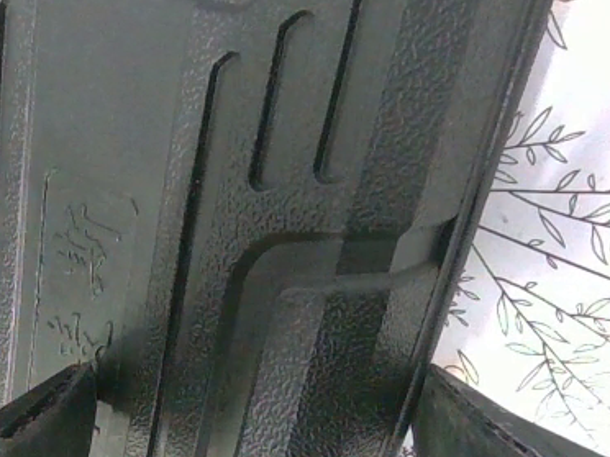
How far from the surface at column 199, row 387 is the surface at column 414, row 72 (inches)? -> 2.8
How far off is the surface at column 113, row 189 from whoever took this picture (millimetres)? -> 132
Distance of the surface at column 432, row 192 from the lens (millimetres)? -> 105
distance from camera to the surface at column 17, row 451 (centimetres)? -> 9.2
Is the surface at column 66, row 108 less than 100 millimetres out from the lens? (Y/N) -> N
